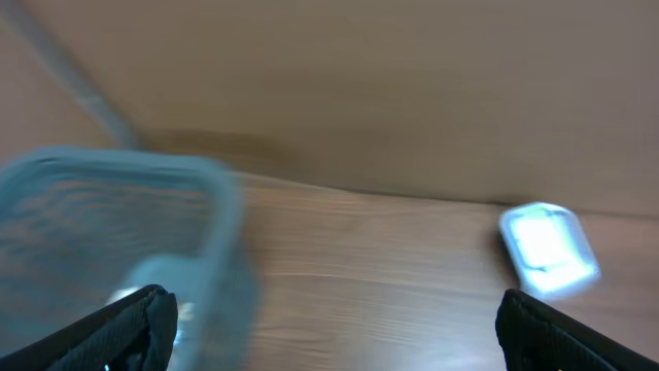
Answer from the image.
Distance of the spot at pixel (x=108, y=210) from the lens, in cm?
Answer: 45.7 cm
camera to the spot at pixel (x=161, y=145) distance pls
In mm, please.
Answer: 668 mm
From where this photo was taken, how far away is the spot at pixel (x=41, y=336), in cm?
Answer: 42.0 cm
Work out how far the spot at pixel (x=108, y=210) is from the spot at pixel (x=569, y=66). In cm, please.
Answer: 59.6 cm
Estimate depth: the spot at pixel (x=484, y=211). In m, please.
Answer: 0.598 m
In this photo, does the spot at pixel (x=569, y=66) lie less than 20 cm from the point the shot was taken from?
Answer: no
